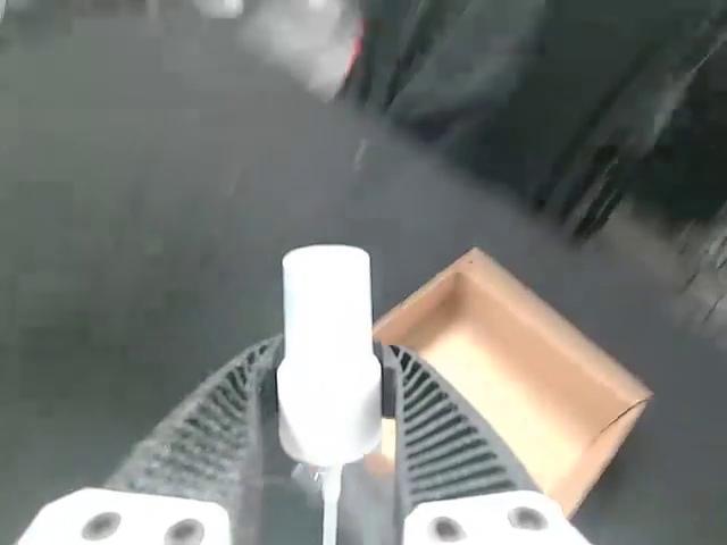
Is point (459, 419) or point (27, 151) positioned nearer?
point (459, 419)

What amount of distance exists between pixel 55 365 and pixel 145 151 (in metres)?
0.22

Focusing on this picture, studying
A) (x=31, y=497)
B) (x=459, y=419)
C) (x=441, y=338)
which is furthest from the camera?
(x=441, y=338)

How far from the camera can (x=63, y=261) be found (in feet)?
1.34

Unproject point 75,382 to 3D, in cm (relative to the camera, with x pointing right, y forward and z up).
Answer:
(-19.1, 35.2, -7.9)

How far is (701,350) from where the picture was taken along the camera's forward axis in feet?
1.35

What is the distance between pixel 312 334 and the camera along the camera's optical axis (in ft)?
0.38

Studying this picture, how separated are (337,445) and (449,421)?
31 millimetres

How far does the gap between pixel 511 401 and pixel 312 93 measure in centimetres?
38.3

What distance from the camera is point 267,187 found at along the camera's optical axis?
1.559 ft

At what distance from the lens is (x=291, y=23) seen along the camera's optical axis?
155.7 cm

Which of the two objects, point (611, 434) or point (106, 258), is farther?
point (106, 258)

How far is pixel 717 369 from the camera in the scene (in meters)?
0.40

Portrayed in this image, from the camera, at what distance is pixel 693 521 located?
332 millimetres

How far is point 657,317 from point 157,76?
1.792 feet

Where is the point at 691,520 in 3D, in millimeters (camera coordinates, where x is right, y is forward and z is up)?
(217, 332, -165)

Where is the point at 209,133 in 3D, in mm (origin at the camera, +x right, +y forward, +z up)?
(-147, 516, 132)

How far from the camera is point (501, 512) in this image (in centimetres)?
7.5

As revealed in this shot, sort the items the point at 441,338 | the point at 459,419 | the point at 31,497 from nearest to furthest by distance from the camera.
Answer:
the point at 459,419, the point at 31,497, the point at 441,338

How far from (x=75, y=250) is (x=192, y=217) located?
0.307 ft

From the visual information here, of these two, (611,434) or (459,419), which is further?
(611,434)

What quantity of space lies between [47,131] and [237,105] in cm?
18.4

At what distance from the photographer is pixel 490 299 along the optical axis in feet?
1.22
